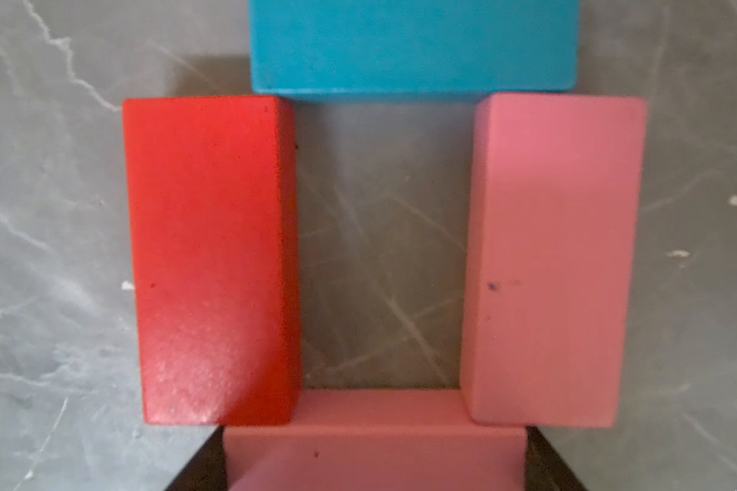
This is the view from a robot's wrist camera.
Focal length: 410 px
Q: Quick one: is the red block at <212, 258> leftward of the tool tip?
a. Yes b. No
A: a
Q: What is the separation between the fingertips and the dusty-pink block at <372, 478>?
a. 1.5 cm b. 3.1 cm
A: a
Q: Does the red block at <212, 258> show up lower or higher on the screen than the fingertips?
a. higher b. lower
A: a
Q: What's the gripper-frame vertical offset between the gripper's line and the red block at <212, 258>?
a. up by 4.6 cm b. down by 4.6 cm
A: a
